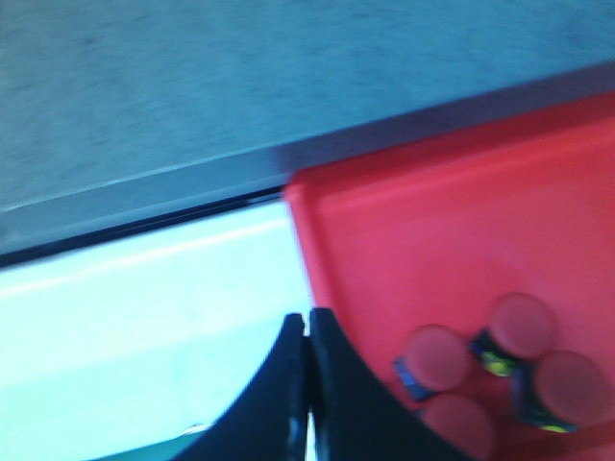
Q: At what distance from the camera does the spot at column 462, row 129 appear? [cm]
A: Maybe 37.7 cm.
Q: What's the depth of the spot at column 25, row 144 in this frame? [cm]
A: It's about 35.4 cm away.
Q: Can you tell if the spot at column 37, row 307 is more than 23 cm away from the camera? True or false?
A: true
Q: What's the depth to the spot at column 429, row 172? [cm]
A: Approximately 40.3 cm.
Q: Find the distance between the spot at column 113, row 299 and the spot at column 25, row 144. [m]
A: Roughly 0.137 m.
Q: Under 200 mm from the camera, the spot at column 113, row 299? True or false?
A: false
